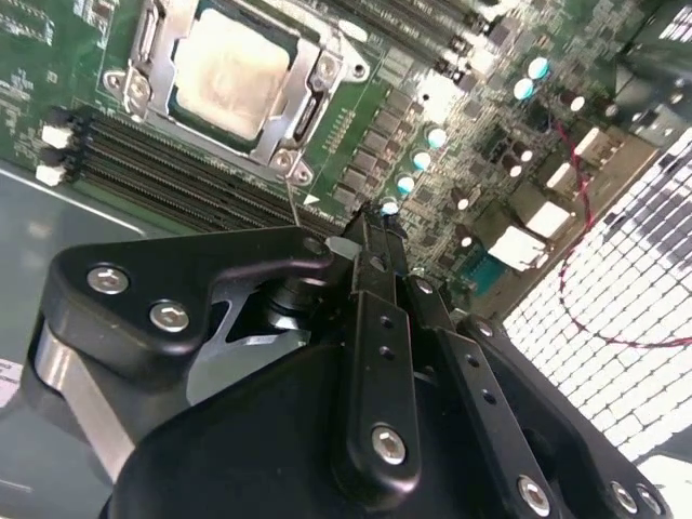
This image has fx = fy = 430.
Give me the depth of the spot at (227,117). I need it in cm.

19.0cm

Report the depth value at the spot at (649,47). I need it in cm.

17.0cm

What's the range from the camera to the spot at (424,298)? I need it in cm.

11.8cm

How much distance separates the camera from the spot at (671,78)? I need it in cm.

16.5cm

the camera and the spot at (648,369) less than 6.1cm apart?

No

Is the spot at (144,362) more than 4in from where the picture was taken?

No

